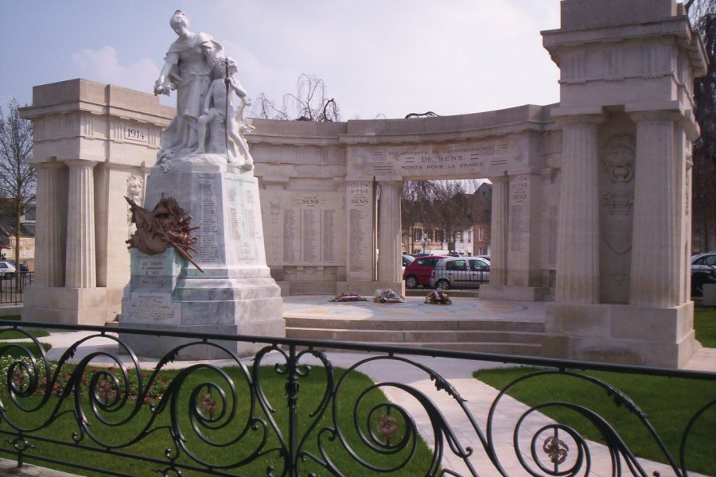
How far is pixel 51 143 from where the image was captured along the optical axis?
55.9ft

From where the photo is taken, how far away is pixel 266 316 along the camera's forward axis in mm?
12438

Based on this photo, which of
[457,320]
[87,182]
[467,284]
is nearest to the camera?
[457,320]

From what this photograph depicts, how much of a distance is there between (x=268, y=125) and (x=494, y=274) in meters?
8.23

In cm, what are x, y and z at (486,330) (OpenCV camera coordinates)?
(253, 181, 1347)

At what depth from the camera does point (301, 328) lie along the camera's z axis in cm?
1366

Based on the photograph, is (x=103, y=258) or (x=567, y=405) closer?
(x=567, y=405)

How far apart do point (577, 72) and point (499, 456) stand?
23.6 ft

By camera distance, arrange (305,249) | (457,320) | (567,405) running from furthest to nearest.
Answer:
(305,249) > (457,320) > (567,405)

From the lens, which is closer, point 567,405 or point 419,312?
point 567,405

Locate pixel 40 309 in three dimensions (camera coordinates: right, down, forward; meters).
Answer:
(-7.98, 1.79, 17.20)

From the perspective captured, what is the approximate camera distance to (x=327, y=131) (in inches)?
836

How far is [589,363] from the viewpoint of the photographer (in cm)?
333

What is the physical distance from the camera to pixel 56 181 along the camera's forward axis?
17281mm

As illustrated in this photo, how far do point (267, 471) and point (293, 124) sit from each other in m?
17.9

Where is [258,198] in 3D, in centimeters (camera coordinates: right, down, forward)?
(-187, -75, 1286)

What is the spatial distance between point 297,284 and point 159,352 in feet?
31.0

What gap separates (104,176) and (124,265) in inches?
90.9

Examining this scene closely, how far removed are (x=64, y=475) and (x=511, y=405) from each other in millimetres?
5307

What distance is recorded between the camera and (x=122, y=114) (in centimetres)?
1714

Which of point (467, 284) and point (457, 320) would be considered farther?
point (467, 284)

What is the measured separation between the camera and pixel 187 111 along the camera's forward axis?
40.8 feet

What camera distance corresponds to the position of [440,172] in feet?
65.6
